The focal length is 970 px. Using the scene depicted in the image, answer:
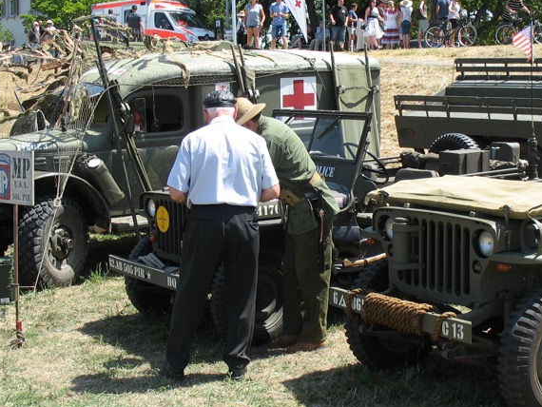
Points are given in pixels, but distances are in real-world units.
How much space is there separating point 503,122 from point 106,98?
15.3 ft

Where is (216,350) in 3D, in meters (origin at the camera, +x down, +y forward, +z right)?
(1.01, 6.77, -0.37)

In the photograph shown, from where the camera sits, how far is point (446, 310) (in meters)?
5.34

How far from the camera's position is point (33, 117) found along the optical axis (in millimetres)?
10117

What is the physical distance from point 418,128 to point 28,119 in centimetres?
467

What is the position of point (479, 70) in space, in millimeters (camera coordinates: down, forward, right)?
(-1828, 13196, 2871)

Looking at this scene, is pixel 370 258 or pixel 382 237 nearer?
pixel 382 237

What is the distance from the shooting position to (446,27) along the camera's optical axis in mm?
25096

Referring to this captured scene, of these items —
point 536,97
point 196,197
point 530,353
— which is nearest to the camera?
point 530,353

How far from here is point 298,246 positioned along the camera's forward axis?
6.45 metres

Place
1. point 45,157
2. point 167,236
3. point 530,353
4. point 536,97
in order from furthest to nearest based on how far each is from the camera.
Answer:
point 536,97 > point 45,157 > point 167,236 > point 530,353

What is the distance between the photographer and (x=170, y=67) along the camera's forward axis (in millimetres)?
9485

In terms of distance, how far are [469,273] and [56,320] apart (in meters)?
3.80

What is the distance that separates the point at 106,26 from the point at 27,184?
146 inches

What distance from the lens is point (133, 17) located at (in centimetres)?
1490

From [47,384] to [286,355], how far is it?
1544 mm

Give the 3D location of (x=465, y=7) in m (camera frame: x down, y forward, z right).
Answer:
(-7.23, 35.27, 7.14)

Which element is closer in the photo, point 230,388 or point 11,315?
point 230,388

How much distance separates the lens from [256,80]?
9.90m

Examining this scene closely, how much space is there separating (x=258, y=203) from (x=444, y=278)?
1.31 meters

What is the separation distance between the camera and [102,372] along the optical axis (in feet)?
20.9

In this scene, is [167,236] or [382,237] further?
[167,236]

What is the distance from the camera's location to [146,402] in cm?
564
